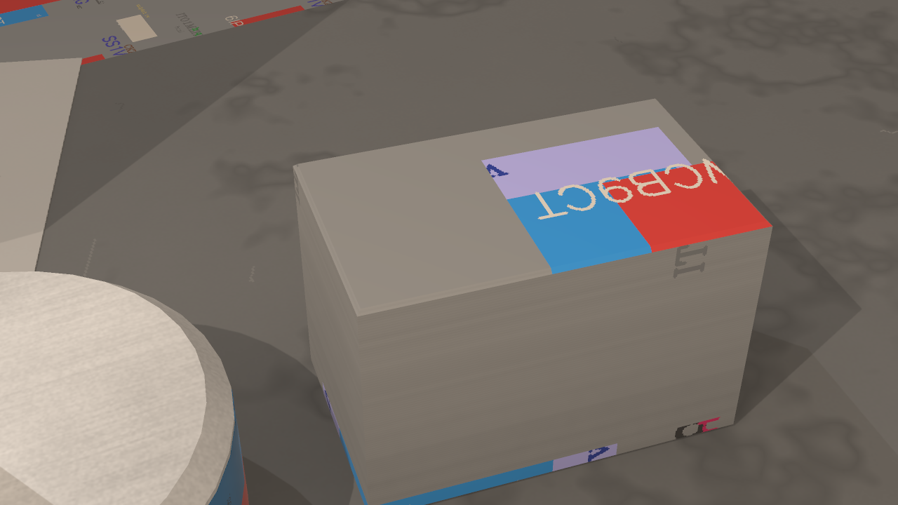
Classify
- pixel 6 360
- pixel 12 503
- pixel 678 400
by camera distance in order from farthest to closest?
pixel 678 400
pixel 6 360
pixel 12 503

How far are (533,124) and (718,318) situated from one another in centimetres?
5.1

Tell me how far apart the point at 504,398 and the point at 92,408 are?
0.069 metres

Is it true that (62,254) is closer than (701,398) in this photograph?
No

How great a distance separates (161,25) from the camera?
203.5cm

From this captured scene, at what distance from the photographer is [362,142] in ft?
1.065

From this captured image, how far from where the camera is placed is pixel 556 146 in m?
0.231

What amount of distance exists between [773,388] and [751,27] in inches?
6.26

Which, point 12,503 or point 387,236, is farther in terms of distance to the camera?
point 387,236

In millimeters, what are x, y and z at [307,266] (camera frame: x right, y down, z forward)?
(-27, 3, 235)

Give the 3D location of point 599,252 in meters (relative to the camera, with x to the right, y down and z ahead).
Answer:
(0.025, 0.000, 0.206)

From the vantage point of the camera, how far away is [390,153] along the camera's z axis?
9.03 inches

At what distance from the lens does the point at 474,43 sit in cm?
36.8

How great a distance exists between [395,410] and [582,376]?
0.035 m

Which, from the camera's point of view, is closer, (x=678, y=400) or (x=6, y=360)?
(x=6, y=360)

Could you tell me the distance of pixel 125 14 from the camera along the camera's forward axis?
206.7 cm

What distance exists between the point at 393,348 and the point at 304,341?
66 mm

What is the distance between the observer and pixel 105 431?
19.4cm

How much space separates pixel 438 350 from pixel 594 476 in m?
0.049

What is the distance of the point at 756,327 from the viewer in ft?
0.874

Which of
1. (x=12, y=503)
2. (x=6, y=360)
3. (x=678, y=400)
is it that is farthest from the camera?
(x=678, y=400)

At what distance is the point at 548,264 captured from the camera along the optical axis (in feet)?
0.667

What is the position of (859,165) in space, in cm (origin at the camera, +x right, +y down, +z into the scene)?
(10.5, -2.2, 31.6)
